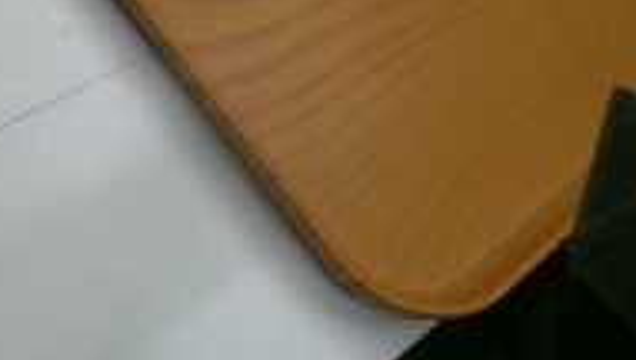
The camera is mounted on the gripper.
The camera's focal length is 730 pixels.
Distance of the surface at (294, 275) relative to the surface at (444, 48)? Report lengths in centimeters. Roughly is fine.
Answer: about 10 centimeters
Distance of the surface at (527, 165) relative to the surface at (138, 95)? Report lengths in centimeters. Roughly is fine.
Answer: about 12 centimeters
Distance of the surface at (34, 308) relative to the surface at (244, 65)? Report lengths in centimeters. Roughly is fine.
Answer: about 9 centimeters
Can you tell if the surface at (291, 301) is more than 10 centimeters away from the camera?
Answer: yes
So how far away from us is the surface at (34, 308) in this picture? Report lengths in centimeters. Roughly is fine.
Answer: about 16 centimeters
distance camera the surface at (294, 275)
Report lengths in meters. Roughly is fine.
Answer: about 0.19 meters
